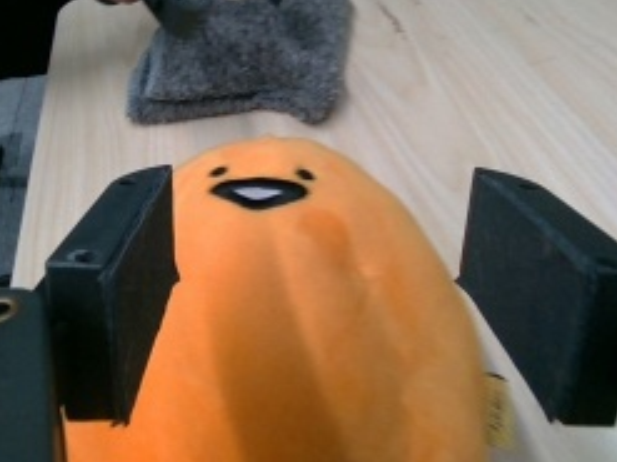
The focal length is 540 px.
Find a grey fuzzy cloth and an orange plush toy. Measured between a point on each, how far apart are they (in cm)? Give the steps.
Grey fuzzy cloth: pixel (258, 58), depth ≈ 33.2 cm
Orange plush toy: pixel (315, 368), depth ≈ 12.3 cm
Difference in the image plane ≈ 11.2 cm
Depth difference = 33.2 − 12.3 = 20.9 cm
Distance = √(difference in the image plane² + depth difference²) = √(11.2² + 20.9²) = 23.7 cm
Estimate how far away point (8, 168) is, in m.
1.41
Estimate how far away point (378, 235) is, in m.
0.15
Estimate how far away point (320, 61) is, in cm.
32.8
